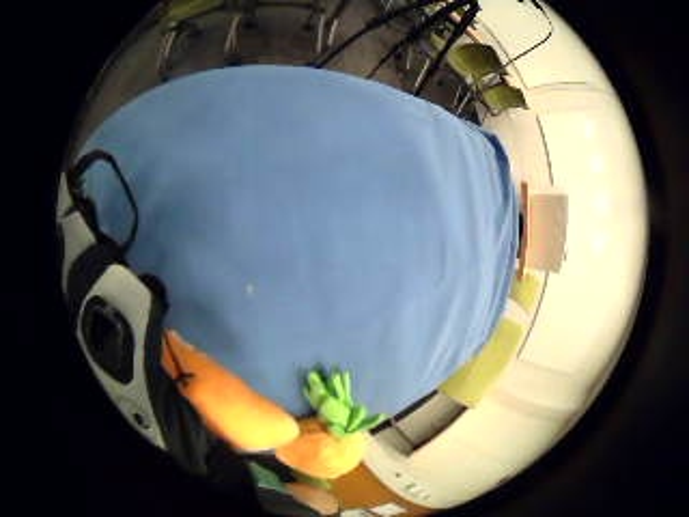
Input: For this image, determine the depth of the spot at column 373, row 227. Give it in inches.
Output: Close to 4.5 in.
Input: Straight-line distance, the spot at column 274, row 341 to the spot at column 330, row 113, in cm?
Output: About 15.8 cm apart.
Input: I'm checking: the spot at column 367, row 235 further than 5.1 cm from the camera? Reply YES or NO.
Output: YES
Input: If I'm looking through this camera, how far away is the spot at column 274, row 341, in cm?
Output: 9.4 cm or so.
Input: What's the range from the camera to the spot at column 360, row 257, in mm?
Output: It's 112 mm away.
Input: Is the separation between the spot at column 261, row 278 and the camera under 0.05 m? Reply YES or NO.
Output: NO
